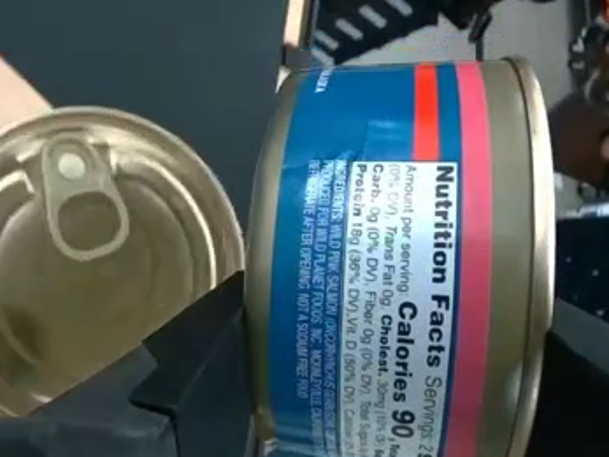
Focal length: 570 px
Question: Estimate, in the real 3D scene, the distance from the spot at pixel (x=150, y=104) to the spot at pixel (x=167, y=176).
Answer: Approx. 298 mm

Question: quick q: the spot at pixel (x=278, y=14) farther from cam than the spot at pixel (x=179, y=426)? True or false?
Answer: True

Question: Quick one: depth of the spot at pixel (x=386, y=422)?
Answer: Approx. 90 mm

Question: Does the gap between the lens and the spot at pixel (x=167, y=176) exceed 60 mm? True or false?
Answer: True

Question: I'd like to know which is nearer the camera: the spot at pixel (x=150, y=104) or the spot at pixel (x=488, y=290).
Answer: The spot at pixel (x=488, y=290)

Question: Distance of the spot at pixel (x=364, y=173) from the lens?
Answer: Approx. 86 mm

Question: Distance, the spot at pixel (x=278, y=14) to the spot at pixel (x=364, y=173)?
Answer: Approx. 498 mm

